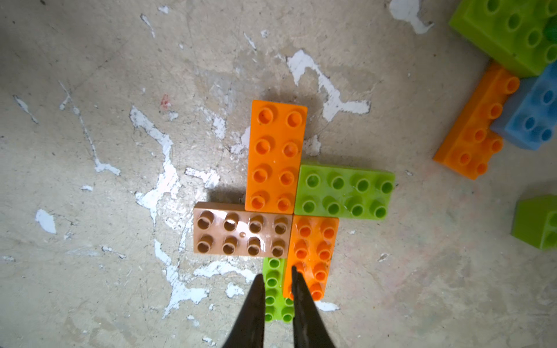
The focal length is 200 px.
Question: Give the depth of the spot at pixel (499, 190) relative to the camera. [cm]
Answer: 15.9 cm

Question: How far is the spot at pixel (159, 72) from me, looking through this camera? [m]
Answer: 0.118 m

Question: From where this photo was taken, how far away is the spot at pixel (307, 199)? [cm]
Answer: 12.3 cm

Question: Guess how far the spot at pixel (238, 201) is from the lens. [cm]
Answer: 14.5 cm

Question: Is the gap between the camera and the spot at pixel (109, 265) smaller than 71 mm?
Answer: no

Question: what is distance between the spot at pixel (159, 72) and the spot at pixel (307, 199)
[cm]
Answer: 11.6 cm

